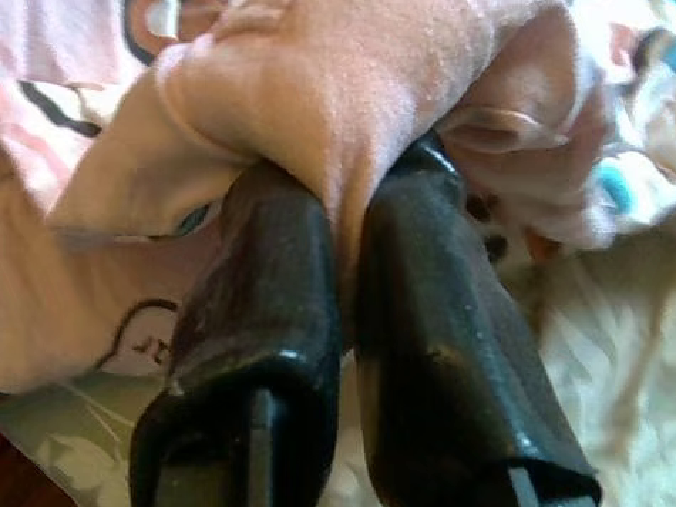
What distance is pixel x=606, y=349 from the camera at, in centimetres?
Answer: 33.2 cm
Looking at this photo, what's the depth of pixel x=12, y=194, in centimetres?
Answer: 30.4 cm
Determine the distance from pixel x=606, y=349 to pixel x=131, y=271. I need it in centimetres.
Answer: 27.1 cm
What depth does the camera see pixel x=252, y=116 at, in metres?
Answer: 0.075 m
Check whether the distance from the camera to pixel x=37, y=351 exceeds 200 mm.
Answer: Yes
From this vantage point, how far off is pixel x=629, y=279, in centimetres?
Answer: 35.5 cm
